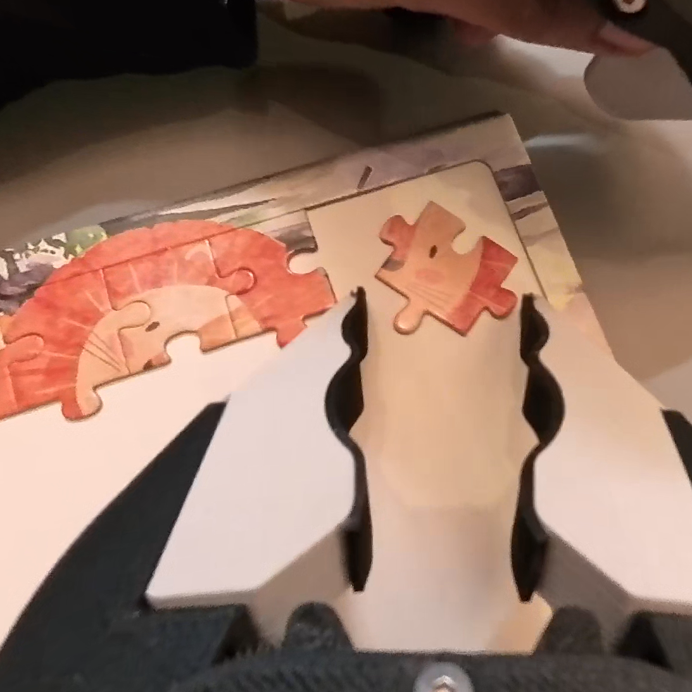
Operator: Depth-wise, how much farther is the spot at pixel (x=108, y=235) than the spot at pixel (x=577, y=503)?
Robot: By about 0.107 m.
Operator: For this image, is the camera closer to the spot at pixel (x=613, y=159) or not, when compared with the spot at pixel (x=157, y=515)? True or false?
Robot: false
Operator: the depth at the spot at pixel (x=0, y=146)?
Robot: It's roughly 0.187 m from the lens.
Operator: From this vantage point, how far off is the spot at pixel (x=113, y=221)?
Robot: That's 0.177 m.
